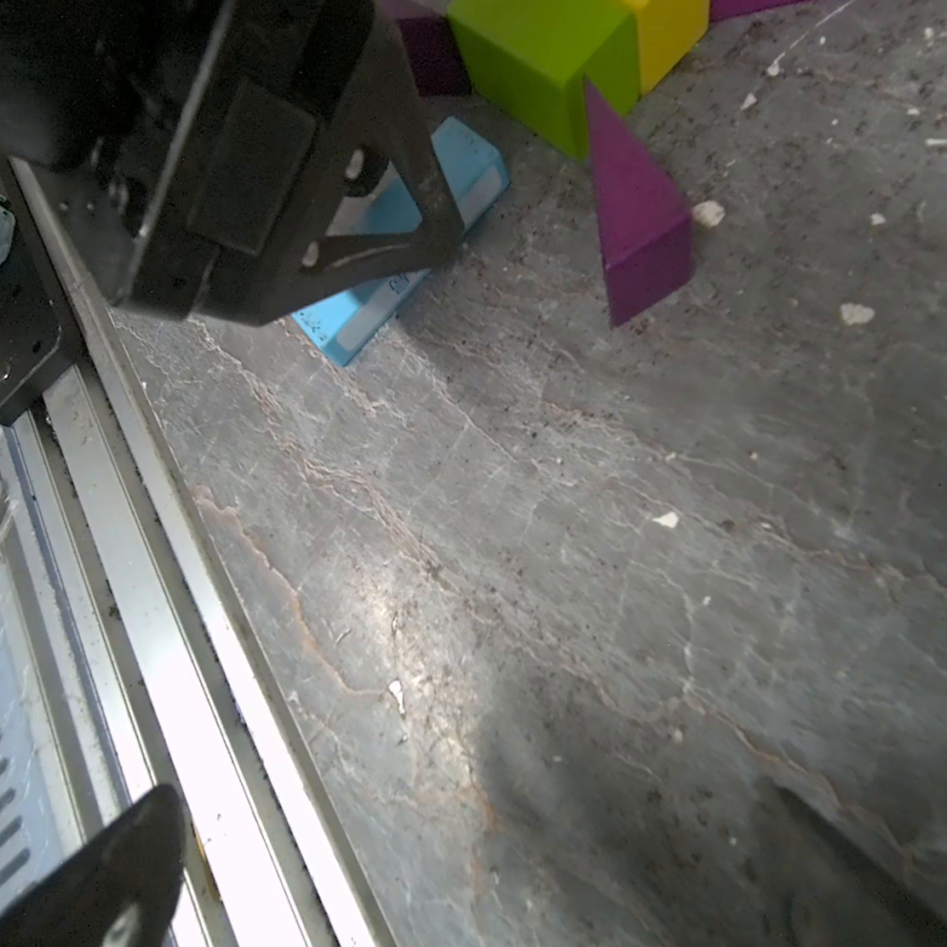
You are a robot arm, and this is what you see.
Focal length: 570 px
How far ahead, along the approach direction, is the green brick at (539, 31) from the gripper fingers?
0.153 m
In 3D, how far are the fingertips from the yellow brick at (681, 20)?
0.214 m
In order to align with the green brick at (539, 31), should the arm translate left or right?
right
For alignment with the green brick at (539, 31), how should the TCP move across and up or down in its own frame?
right: 0.017 m, then up: 0.126 m
